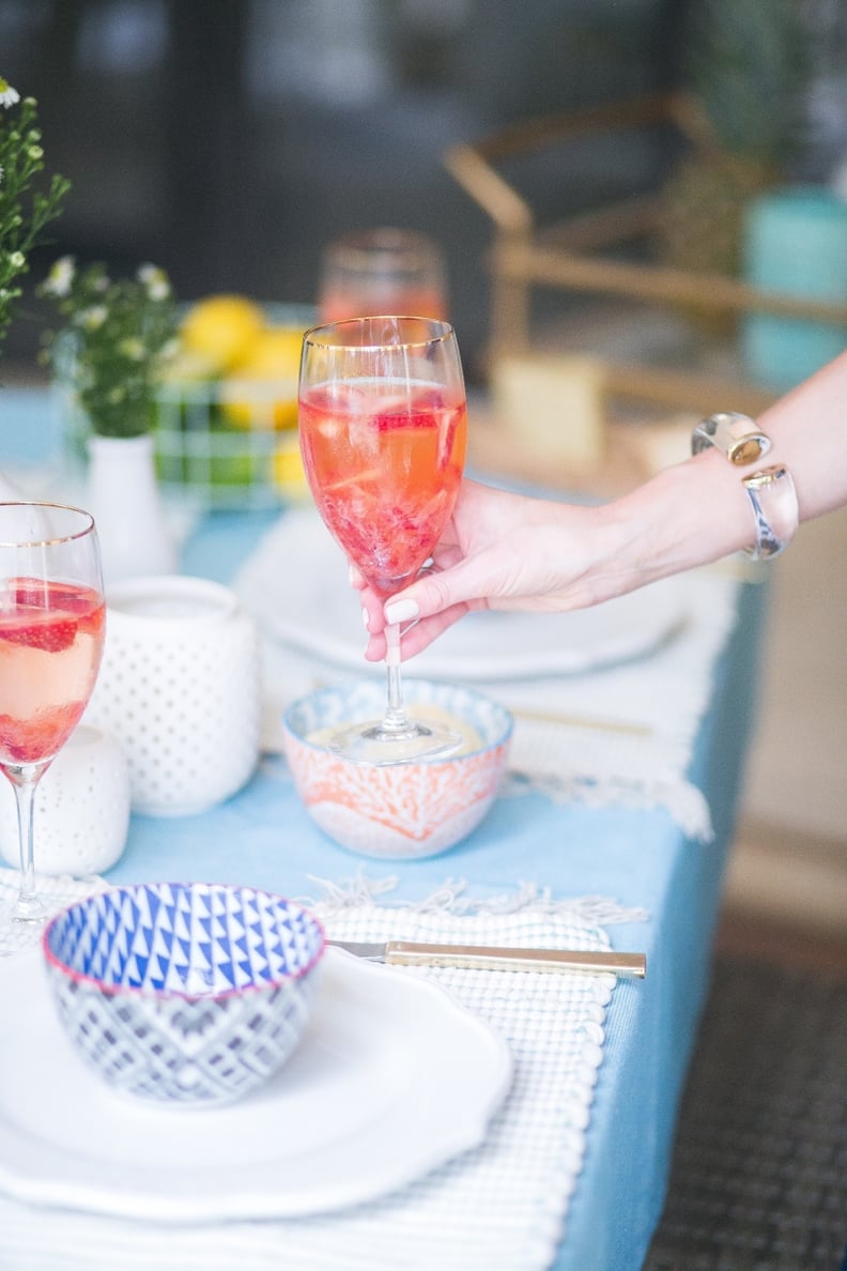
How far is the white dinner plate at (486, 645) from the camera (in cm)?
169.1
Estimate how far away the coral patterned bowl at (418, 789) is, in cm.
136.7
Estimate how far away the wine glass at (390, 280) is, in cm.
254.6
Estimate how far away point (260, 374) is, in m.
1.95
